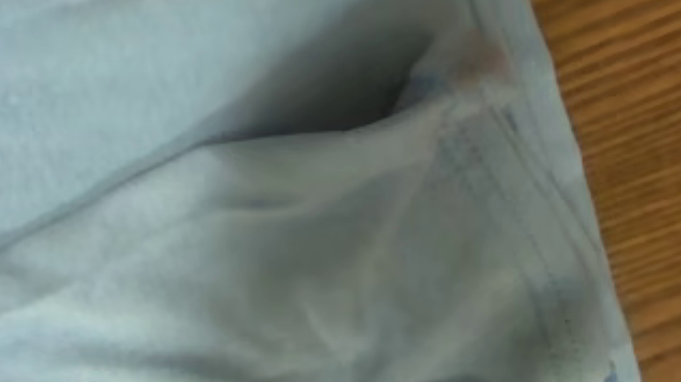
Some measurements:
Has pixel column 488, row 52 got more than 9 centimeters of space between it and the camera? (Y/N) Y
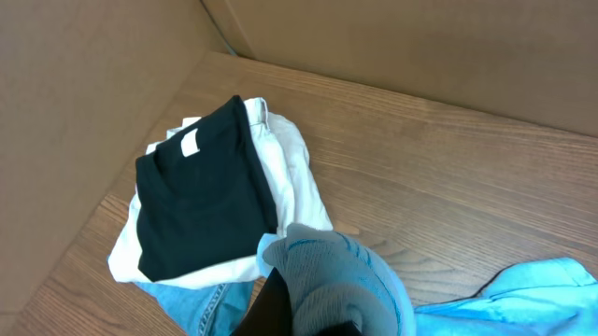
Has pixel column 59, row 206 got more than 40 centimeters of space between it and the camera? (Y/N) Y
